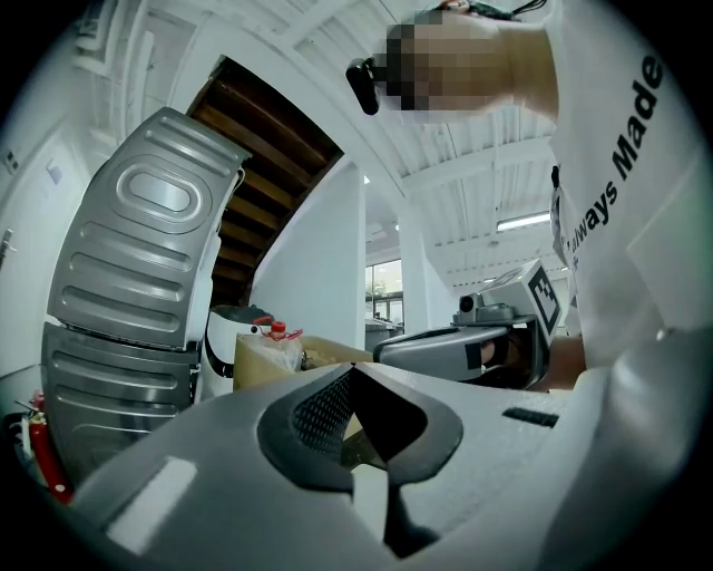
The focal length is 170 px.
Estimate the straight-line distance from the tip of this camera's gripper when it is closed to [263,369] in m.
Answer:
0.54

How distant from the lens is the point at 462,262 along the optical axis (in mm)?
3806

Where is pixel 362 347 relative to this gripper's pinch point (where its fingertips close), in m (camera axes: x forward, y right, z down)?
(0.902, 0.027, 0.333)

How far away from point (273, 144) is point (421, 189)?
1.51 metres

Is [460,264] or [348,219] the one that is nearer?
[348,219]

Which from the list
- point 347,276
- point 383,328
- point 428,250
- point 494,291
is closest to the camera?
point 494,291

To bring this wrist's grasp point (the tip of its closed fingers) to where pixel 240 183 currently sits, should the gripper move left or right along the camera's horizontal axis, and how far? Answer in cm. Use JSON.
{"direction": "left", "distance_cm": 58.1}

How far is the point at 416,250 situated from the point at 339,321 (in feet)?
3.94

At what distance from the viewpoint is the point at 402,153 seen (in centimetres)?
138.8

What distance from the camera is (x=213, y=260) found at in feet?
1.91

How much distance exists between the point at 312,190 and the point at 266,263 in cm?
105.2

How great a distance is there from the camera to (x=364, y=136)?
3.464ft

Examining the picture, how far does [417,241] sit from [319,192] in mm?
1172

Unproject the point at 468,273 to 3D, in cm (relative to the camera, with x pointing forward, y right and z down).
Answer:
(420.0, 311.4, -32.6)

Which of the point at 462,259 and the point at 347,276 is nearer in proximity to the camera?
the point at 347,276

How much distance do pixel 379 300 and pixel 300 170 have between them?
3475mm

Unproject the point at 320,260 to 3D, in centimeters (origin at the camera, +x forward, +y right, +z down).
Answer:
(131.8, -29.3, -20.0)

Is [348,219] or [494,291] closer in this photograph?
[494,291]

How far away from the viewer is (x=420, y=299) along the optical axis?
1.62m

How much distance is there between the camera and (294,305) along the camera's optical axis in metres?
1.39

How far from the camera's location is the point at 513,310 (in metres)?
0.12

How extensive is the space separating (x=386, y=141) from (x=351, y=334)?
5.550 ft

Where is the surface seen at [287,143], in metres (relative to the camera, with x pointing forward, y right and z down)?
(1.088, -0.570, -1.177)

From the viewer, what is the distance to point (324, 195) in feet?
5.00

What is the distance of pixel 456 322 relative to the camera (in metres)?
0.17

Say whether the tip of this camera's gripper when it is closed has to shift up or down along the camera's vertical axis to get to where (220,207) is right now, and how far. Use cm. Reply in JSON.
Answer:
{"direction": "up", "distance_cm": 34.2}

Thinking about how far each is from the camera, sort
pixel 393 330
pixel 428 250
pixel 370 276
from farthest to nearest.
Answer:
pixel 370 276, pixel 428 250, pixel 393 330
